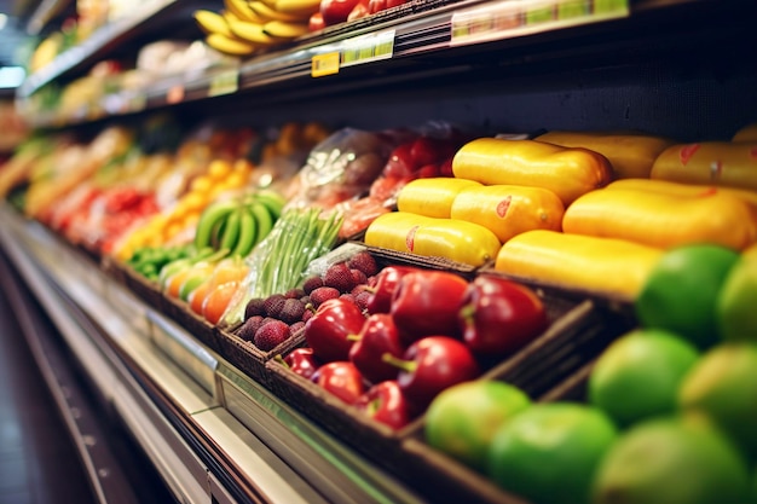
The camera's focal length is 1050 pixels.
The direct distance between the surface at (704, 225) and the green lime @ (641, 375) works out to 6.4 in.
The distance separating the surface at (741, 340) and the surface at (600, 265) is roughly 6.9 in.
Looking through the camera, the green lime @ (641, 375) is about 26.5 in away.
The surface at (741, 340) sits 25.9 in from the camera.
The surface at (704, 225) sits 30.7 in from the camera.
